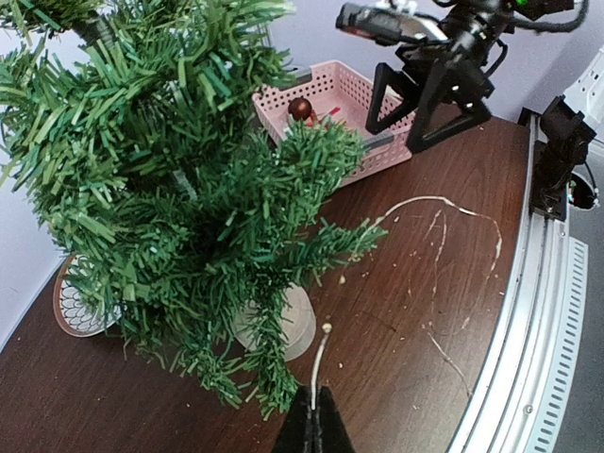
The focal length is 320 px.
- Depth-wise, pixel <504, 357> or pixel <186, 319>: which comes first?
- Pixel <186, 319>.
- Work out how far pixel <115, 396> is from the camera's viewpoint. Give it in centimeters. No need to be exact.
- ~35cm.
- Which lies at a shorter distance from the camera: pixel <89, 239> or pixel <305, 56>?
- Pixel <89, 239>.
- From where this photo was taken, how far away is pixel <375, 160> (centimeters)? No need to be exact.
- ~48cm.
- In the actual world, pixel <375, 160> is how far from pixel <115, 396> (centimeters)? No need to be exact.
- ~52cm.
